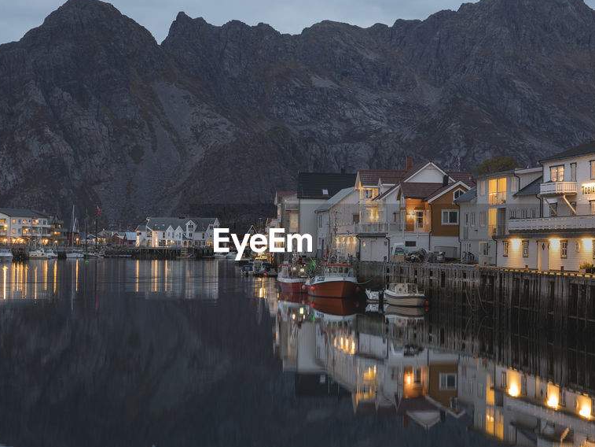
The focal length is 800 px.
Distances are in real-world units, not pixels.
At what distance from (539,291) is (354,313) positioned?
1865cm

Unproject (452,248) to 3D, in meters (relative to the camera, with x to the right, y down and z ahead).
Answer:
(14.13, 2.27, 72.69)

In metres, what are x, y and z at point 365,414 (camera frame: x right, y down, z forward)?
(2.25, 6.28, 26.26)

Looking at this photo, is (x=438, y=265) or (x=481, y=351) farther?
(x=438, y=265)

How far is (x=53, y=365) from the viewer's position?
35969mm

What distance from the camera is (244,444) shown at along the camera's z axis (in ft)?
73.1

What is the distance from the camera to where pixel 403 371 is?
113ft

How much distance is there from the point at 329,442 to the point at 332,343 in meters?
21.9

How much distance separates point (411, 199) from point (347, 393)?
4532cm

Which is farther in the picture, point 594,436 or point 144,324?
point 144,324

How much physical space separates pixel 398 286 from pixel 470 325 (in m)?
10.7

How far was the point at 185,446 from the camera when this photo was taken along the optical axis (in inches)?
880

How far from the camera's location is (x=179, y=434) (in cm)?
2378

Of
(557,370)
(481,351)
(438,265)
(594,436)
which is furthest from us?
(438,265)

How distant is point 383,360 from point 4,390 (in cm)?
1671

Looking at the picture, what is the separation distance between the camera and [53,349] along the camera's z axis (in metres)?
40.6

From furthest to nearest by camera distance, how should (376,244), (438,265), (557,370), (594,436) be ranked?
(376,244)
(438,265)
(557,370)
(594,436)

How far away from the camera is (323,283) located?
67.9m

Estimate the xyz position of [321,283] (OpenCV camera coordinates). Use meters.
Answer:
(2.02, 5.12, 68.15)

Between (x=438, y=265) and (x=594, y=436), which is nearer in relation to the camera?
(x=594, y=436)

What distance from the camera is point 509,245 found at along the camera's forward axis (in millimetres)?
58137

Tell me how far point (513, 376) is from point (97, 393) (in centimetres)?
1626

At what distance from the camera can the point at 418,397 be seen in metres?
29.1
